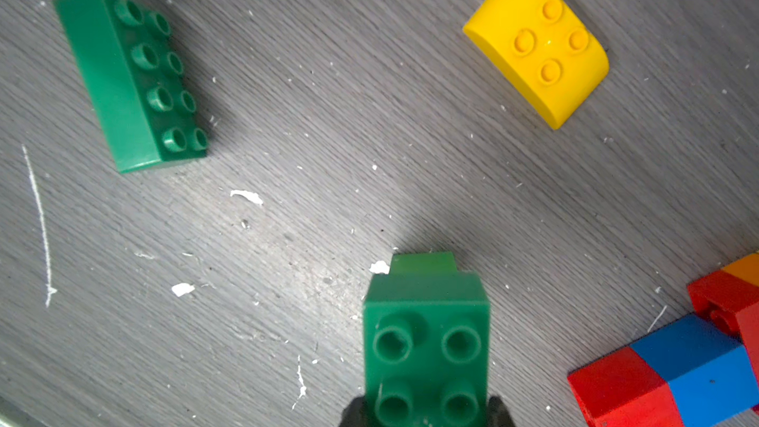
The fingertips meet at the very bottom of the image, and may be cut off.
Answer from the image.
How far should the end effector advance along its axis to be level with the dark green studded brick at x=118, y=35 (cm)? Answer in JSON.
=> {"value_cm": 8.5}
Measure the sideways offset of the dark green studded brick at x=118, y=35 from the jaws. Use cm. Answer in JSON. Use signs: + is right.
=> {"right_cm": -12.1}
